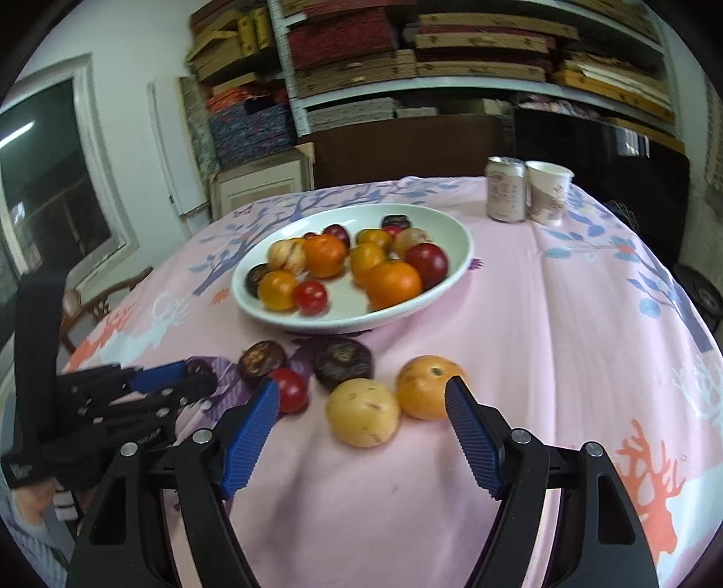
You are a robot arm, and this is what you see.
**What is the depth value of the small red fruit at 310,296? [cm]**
That's 23.0 cm.

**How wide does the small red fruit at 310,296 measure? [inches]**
Probably around 1.2 in.

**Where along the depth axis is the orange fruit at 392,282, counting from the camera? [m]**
Roughly 0.207 m.

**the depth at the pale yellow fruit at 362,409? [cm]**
The pale yellow fruit at 362,409 sits about 14.0 cm away.

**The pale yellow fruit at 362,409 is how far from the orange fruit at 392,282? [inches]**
Around 4.0 in.

